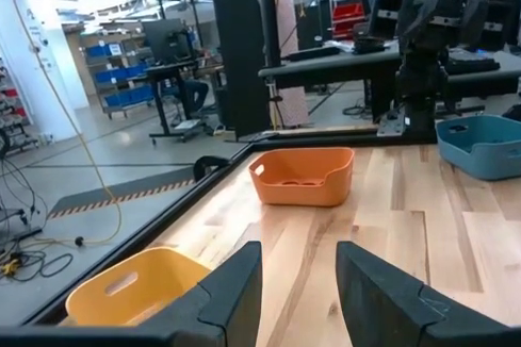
Query: If someone accidentally deleted half the image and the blue basket at column 491, row 134 vanished, which half went, right or left? Format: JSON
Result: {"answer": "right"}
Query: Left or right: which direction should I push the blue basket at column 491, row 134 to widen its gap from the photo's centre line? Format: JSON
Result: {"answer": "right"}
Query: Would pulling the yellow basket at column 135, row 287 to the left bring it closer to the centre of the photo? Format: JSON
Result: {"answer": "no"}
